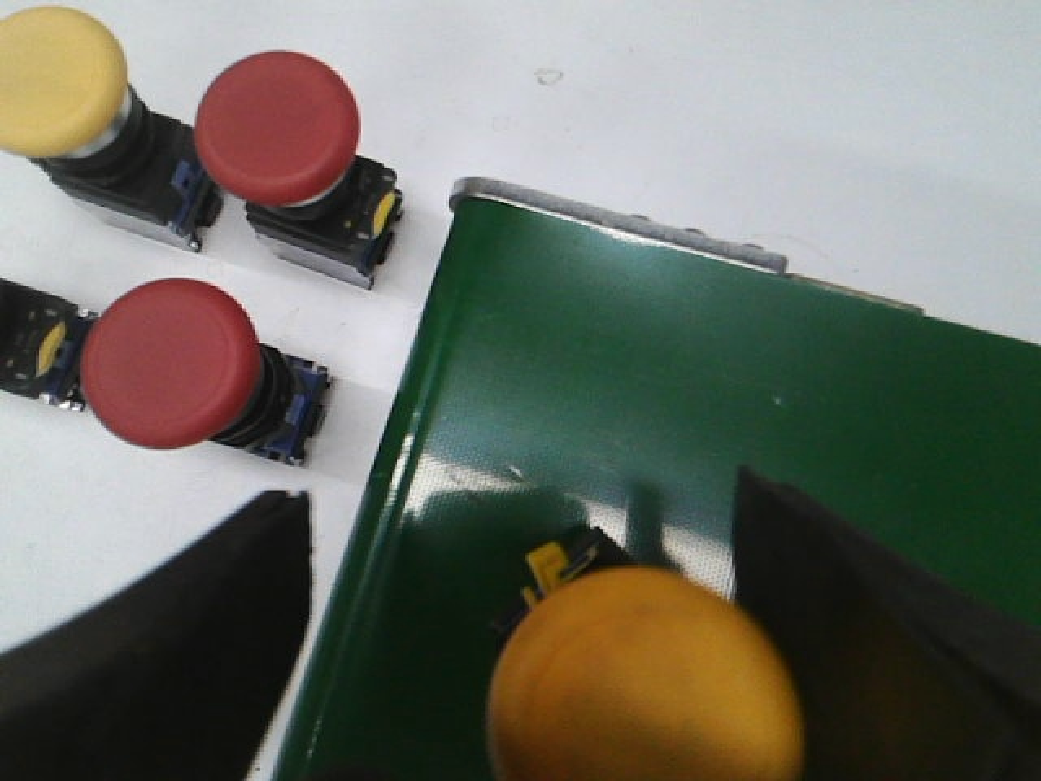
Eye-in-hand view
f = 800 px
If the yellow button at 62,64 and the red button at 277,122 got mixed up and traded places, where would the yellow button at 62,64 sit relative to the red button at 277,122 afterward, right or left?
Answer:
right
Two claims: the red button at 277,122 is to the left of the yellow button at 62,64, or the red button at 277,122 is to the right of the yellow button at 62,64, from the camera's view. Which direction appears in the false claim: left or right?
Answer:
left
